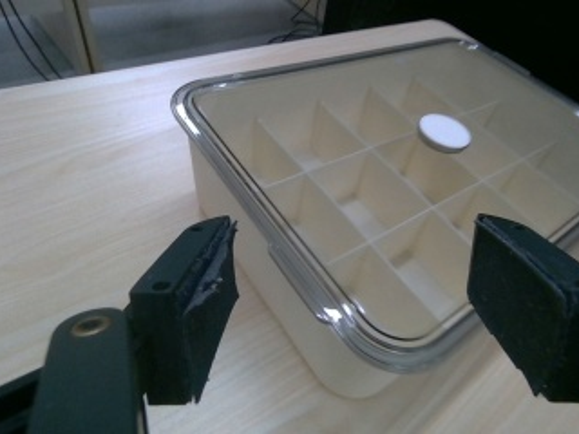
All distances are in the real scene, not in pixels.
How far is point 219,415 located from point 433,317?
119 mm

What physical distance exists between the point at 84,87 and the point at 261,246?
0.252 metres

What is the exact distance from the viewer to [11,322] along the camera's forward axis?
216 mm

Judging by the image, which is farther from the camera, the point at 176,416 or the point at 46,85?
the point at 46,85

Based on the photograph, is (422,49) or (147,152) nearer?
(147,152)

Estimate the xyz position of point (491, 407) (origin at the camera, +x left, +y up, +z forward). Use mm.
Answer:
(-118, -111, 220)

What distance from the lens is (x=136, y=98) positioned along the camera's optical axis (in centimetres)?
35.0

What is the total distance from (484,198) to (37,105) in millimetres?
357

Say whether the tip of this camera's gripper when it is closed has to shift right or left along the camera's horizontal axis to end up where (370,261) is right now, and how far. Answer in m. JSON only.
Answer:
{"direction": "right", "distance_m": 0.029}

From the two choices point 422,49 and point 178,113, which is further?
point 422,49

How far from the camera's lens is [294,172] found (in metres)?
0.261

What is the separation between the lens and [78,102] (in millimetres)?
337

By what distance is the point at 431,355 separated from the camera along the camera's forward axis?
14.7cm

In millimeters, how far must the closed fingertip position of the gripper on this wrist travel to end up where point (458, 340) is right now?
79

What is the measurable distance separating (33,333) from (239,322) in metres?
0.108

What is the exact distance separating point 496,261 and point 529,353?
2.0 centimetres

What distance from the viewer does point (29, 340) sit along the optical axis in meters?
0.211

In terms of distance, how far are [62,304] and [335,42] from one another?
16.33 inches

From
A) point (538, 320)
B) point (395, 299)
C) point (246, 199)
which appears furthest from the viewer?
point (395, 299)

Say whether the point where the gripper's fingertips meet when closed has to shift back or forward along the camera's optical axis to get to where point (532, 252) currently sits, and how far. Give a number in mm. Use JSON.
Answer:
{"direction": "back", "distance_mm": 36}

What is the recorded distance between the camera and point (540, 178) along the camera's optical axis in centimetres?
29.3

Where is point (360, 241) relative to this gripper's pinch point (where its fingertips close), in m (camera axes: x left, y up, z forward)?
(-0.024, -0.008, 0.116)

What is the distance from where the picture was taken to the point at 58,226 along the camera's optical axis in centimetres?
25.8

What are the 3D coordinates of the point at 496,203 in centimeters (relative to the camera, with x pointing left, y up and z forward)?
(-14.8, 1.0, 27.1)

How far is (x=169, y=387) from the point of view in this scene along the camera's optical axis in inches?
2.85

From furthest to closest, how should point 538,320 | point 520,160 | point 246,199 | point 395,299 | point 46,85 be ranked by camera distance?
point 46,85 → point 520,160 → point 395,299 → point 246,199 → point 538,320

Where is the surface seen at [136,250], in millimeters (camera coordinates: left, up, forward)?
(96, -21, 254)
